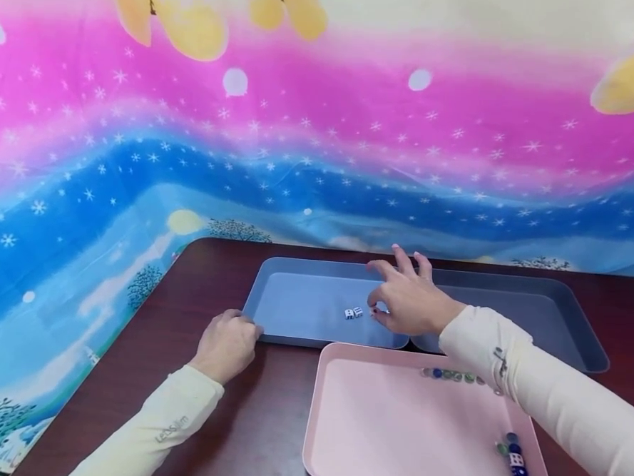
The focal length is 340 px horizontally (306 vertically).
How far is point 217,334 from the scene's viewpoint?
43.4 cm

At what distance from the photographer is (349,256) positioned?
2.419 ft

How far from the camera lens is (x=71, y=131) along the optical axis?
444 millimetres

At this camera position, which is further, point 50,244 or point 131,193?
point 131,193

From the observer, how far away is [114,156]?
534 mm

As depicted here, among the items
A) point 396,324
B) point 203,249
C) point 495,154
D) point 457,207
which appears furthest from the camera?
point 203,249

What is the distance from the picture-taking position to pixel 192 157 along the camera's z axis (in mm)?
584

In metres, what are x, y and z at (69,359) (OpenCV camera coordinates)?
(-0.348, 0.190, 0.462)

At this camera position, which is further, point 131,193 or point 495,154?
point 131,193

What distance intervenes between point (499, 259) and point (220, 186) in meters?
0.56

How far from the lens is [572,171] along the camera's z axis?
45.6cm

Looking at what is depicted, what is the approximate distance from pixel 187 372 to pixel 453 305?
313mm

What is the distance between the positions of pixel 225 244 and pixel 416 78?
54.1 cm

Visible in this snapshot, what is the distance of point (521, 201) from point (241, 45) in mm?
468

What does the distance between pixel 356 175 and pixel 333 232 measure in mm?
166

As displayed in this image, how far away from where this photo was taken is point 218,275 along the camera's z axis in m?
0.72

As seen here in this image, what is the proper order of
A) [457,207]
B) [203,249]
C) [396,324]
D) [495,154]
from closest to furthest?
[396,324]
[495,154]
[457,207]
[203,249]

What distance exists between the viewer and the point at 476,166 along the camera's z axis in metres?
0.49

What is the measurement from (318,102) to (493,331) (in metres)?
0.39

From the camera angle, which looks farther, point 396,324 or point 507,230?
point 507,230

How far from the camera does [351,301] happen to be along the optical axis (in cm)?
61.5

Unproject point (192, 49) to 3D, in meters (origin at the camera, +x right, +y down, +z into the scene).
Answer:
(-0.157, -0.263, 0.424)

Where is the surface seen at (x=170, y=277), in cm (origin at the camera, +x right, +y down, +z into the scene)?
(-30.0, 8.9, 67.9)
